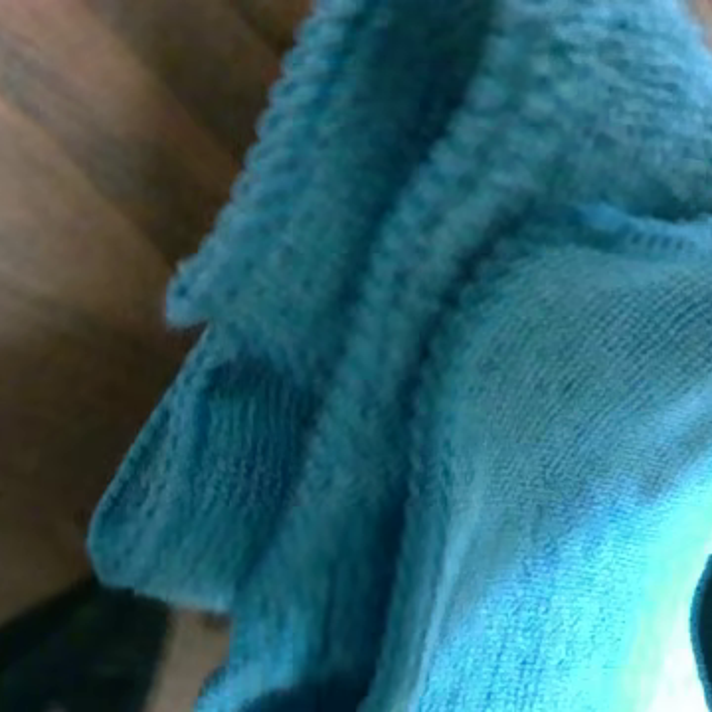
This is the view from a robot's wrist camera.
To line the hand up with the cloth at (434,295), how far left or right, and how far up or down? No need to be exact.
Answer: right 0 centimetres and up 4 centimetres
